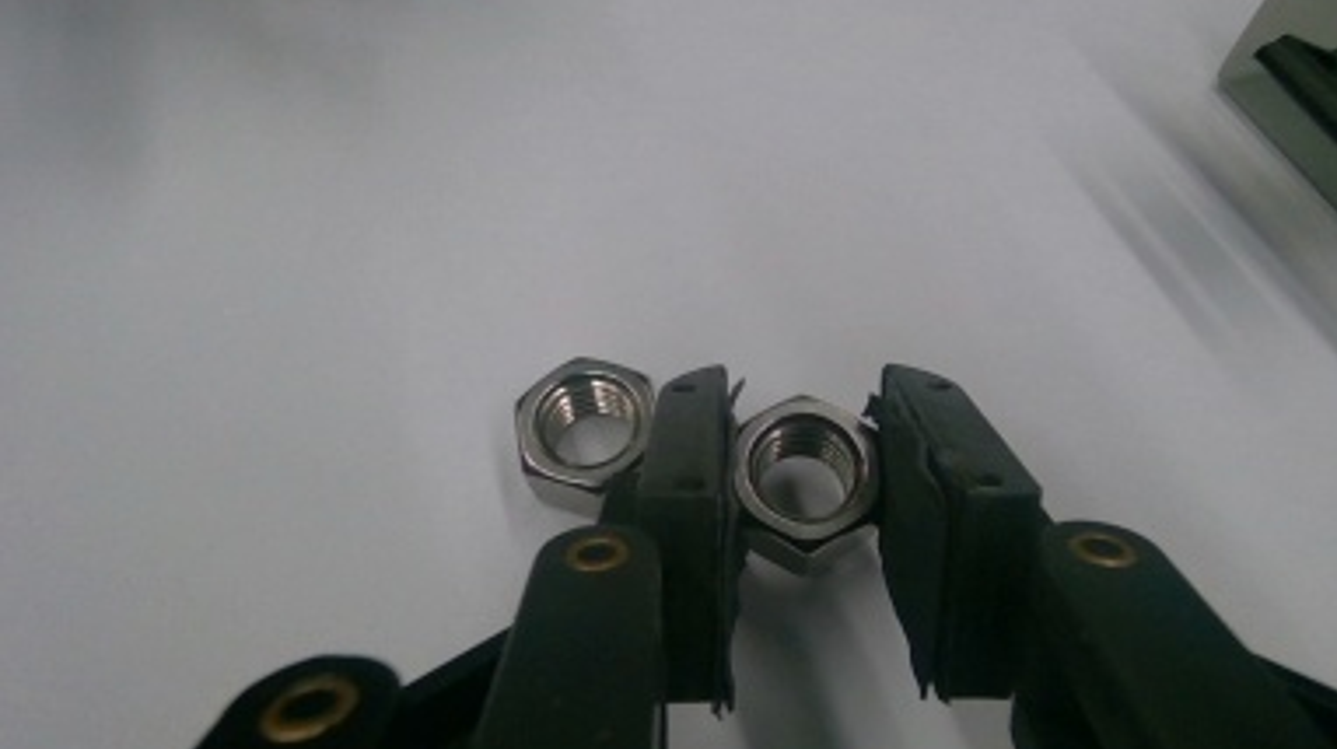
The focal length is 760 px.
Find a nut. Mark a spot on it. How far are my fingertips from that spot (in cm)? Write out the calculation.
Where the fingertips would meet: at (801, 426), depth: about 11.2 cm
Nut: at (589, 390), depth: about 12.2 cm
Ahead = object depth - fingertip depth = 12.2 - 11.2 = 1.0 cm
Right of the fingertips: about -3.3 cm
Down from the fingertips: about -0.5 cm
Distance = sqrt(ahead^2 + right^2 + down^2) = sqrt(1.0^2 + (-3.3)^2 + (-0.5)^2) = 3.5 cm
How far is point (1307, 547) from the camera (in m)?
0.118
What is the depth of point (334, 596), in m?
0.110
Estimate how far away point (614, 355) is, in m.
0.131
